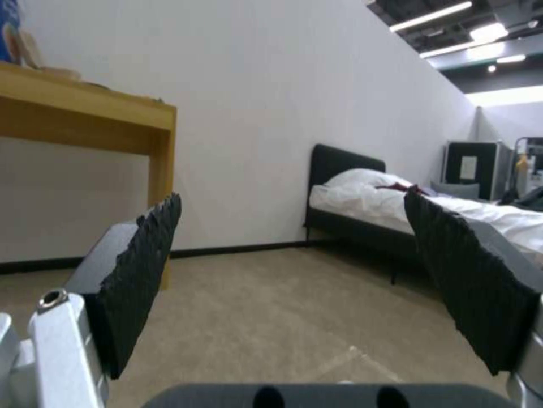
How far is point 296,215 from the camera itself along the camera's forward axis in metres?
2.75

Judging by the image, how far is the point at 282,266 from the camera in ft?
7.28

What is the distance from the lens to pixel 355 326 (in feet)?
4.76

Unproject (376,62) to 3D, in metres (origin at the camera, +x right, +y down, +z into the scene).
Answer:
(1.249, -1.288, 3.309)

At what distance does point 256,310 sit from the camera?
146.8 cm

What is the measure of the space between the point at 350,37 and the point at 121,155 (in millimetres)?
2438

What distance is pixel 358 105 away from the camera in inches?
125.28

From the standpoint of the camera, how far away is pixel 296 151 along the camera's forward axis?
2663mm

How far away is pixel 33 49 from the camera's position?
1265mm

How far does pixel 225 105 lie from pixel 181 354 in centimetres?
148.3

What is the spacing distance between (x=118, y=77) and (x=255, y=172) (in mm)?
1138

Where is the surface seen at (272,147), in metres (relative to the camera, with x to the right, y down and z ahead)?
(-0.001, -0.389, 2.475)

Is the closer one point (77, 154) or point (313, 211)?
point (77, 154)

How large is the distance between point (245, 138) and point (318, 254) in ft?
3.53

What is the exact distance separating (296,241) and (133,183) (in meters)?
1.55

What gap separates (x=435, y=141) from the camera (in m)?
4.56

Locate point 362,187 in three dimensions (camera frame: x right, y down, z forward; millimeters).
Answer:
(807, -116, 2483)

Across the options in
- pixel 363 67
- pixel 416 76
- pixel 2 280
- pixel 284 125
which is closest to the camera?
pixel 2 280

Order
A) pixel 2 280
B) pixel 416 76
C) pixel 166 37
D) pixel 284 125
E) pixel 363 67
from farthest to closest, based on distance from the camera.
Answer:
1. pixel 416 76
2. pixel 363 67
3. pixel 284 125
4. pixel 166 37
5. pixel 2 280

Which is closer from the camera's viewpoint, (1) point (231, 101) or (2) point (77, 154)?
(2) point (77, 154)

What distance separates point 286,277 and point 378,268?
968mm

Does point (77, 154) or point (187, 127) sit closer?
point (77, 154)

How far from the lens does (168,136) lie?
1.53m
